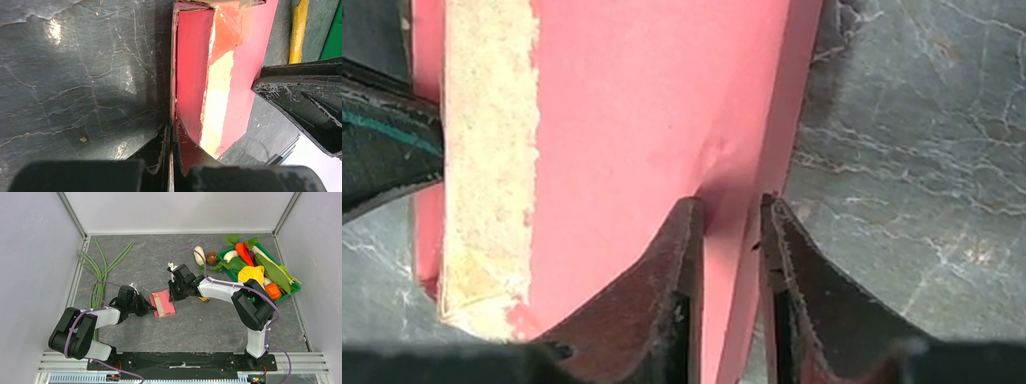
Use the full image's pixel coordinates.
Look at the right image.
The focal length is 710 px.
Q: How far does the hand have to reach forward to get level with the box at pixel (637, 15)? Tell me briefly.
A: Looks like 1.0 inches.
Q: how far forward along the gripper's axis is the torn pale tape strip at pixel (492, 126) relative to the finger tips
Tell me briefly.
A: 0.9 inches ahead.
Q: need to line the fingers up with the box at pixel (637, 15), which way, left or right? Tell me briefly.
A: Should be left.
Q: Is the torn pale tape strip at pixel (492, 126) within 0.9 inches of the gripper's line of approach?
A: No.
